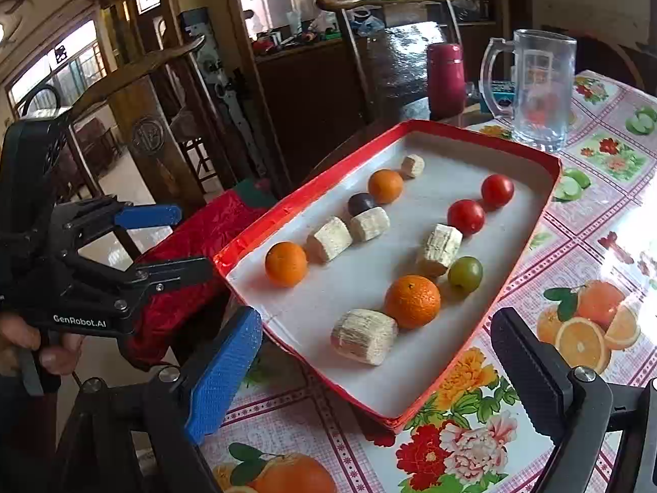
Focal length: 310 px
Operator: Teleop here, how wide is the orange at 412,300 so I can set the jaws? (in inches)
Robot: 1.3
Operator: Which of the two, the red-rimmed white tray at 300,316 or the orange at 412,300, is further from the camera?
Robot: red-rimmed white tray
